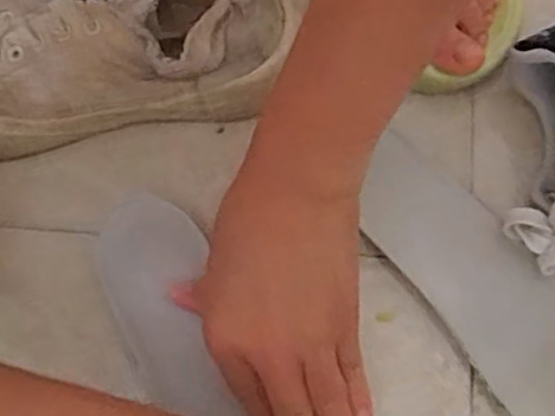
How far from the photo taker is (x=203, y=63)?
1.344ft

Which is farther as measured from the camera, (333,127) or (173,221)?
(173,221)

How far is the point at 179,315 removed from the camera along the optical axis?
41.5 cm

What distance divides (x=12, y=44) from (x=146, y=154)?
0.098m

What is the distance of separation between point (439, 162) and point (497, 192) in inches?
1.56

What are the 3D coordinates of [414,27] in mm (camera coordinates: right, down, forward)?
(49, -65, 249)

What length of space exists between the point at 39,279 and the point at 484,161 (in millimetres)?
276

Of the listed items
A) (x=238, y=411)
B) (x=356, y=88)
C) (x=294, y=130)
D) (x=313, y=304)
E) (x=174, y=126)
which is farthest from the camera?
(x=174, y=126)

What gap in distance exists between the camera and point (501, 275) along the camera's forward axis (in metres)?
0.415

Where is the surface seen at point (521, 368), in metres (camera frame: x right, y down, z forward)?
(0.136, 0.088, 0.399)

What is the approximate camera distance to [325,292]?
341 mm

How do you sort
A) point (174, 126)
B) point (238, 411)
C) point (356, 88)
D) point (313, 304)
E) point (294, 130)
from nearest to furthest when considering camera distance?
1. point (356, 88)
2. point (294, 130)
3. point (313, 304)
4. point (238, 411)
5. point (174, 126)

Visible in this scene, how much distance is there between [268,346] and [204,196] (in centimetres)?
13.4

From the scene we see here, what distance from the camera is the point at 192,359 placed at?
40.9cm

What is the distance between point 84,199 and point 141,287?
6.6 cm

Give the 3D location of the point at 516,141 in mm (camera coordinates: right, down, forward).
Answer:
(152, -42, 445)

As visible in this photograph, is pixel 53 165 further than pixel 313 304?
Yes

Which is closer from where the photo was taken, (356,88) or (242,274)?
(356,88)

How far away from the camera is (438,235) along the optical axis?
0.423m

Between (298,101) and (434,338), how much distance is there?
0.180 metres

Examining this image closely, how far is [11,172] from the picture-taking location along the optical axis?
45.4 cm

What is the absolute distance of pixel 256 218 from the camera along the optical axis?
336 millimetres

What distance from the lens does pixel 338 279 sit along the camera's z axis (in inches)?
13.53
